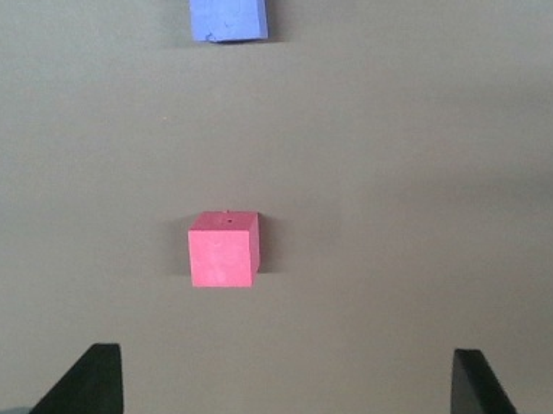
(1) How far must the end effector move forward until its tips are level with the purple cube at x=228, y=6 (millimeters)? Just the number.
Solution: 348
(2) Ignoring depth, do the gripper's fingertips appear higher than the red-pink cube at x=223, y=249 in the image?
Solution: no
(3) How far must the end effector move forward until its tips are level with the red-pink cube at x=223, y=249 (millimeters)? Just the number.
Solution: 378
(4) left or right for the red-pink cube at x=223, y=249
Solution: left
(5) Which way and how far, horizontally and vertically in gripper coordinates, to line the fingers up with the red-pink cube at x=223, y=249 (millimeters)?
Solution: left 87, down 50
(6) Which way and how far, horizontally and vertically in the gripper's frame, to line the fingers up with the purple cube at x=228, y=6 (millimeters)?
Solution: left 74, up 176
